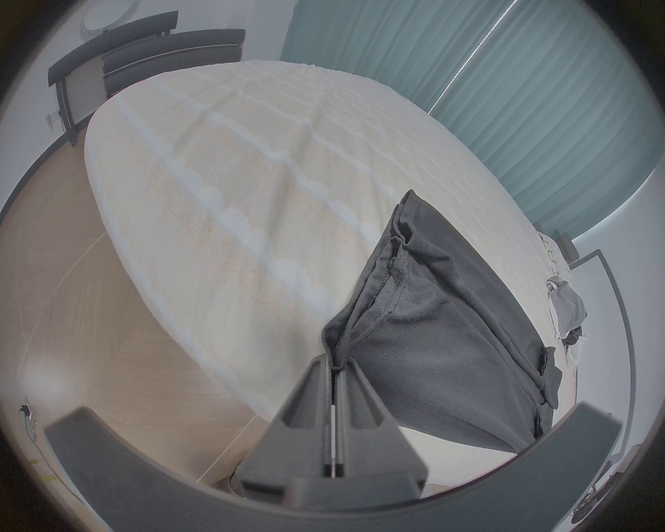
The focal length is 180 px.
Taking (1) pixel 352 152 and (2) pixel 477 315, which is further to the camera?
(1) pixel 352 152

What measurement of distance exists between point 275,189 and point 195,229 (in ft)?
0.22

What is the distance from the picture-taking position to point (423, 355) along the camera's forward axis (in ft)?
0.36

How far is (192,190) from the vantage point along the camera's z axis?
0.347 feet

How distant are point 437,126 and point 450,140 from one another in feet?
0.38

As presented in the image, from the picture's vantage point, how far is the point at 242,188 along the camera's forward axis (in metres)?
0.12

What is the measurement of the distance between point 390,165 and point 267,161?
165mm

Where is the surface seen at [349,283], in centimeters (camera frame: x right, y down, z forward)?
(1.2, 1.2, 12.2)

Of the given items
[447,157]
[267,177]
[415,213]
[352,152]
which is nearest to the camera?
[267,177]

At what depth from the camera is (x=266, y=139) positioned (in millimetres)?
152

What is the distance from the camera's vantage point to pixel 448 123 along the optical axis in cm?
101.2

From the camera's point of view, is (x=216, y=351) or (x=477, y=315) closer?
(x=216, y=351)

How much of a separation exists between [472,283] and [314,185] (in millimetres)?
191

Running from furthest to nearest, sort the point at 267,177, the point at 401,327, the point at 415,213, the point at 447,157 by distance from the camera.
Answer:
1. the point at 447,157
2. the point at 415,213
3. the point at 267,177
4. the point at 401,327

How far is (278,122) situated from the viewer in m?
0.17

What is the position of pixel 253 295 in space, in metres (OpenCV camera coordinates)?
(-0.045, 0.017, 0.098)

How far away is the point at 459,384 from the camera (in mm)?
109

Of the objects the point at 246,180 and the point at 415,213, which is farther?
the point at 415,213

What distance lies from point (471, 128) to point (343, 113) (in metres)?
1.48

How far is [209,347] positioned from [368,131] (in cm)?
33.6

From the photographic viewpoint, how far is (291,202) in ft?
0.44

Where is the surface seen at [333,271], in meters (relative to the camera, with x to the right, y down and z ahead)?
(0.001, 0.004, 0.121)

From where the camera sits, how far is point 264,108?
7.06 inches
